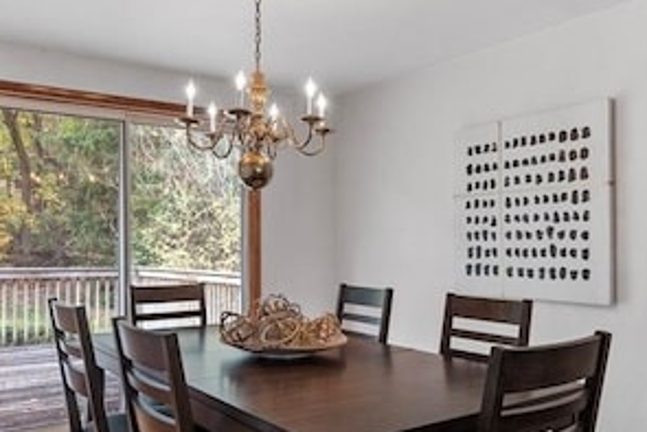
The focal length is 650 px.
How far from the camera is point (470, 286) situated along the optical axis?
3.72 metres

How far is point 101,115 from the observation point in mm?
3920

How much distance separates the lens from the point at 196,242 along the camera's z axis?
14.3ft

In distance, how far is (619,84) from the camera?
307cm

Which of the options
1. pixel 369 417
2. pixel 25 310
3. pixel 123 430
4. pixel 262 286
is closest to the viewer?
pixel 369 417

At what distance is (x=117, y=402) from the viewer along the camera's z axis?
158 inches

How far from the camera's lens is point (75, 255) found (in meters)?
3.83

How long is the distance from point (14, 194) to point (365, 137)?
7.52 ft

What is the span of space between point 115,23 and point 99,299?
165 centimetres

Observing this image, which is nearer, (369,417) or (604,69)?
(369,417)

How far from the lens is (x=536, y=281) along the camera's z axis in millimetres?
3349

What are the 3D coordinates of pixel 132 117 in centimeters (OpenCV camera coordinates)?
(-118, -60, 402)

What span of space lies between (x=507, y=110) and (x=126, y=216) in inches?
91.6

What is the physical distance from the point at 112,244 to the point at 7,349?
840 mm

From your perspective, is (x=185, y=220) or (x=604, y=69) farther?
(x=185, y=220)

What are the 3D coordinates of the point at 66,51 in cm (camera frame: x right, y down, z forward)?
(-147, -93, 372)

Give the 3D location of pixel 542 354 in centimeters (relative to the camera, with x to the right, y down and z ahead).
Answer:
(48, 30, 142)

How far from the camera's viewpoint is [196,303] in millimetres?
3212

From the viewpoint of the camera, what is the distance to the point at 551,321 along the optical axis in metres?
3.30

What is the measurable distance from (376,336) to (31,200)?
2.12 m

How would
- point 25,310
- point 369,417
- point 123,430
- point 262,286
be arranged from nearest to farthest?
point 369,417
point 123,430
point 25,310
point 262,286

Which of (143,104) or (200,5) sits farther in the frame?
(143,104)

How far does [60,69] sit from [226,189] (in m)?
1.33
